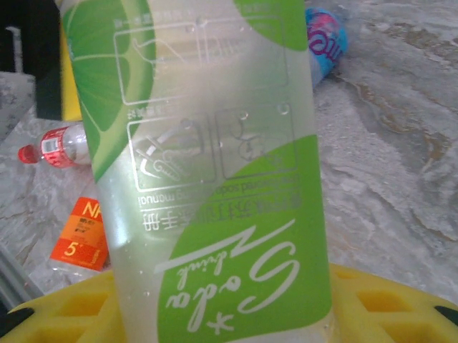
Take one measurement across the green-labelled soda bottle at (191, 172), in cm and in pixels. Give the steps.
Actual size ≈ 4.6 cm
Opposite edges: (97, 181), (318, 160)
Size in pixels = √((318 − 97)² + (181 − 160)²) = 222 px
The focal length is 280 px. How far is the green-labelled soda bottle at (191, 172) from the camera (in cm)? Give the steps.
Distance = focal length × actual size / size in pixels = 280 × 4.6 / 222 = 5.8 cm
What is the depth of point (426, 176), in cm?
26.3
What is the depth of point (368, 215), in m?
0.267
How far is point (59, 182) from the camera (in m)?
0.455
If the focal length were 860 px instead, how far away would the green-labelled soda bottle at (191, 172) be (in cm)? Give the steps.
Distance = focal length × actual size / size in pixels = 860 × 4.6 / 222 = 17.8 cm
